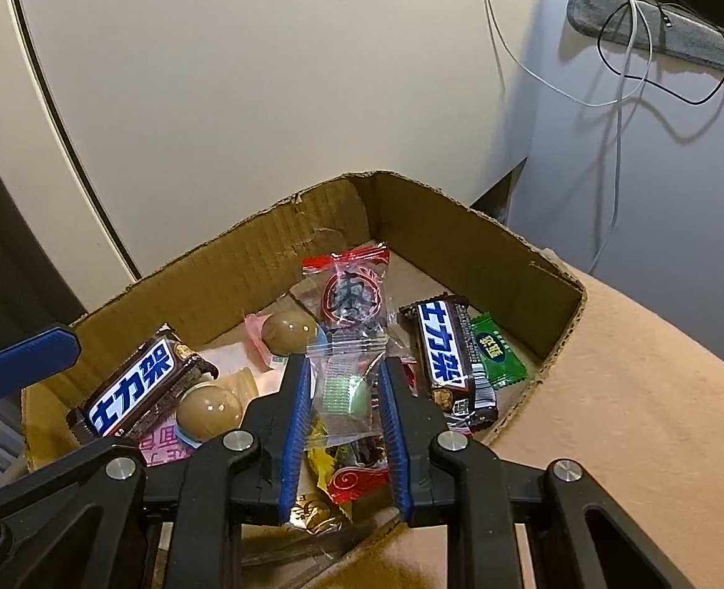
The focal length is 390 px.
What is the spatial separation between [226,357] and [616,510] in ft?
0.57

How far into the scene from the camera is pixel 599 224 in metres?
0.58

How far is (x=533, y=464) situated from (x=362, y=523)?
0.09 meters

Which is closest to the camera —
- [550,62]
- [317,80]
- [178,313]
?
[178,313]

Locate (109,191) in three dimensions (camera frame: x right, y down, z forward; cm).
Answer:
(-14.1, -5.6, 17.5)

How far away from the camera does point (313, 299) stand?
243 millimetres

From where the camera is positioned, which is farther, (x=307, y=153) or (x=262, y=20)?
(x=307, y=153)

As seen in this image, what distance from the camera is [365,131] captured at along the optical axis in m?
0.31

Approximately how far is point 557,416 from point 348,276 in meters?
0.14

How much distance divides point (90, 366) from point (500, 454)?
9.11 inches

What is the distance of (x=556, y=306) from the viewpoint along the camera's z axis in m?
0.18

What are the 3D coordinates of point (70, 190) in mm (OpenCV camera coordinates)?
(-151, -52, 151)

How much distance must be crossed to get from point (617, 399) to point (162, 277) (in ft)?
0.89

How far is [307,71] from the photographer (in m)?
0.23

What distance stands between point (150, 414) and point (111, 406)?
1.8 cm

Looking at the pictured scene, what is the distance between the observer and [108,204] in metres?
0.18

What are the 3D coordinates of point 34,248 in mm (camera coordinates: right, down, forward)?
(-173, -21, 147)

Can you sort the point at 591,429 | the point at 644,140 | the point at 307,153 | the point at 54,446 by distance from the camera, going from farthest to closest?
the point at 644,140 > the point at 307,153 > the point at 591,429 > the point at 54,446

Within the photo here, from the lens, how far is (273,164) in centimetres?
25.4

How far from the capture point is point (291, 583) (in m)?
0.13

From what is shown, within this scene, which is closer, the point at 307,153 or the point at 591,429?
the point at 591,429

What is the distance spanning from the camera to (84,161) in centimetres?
15.4

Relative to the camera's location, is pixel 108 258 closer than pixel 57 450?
No
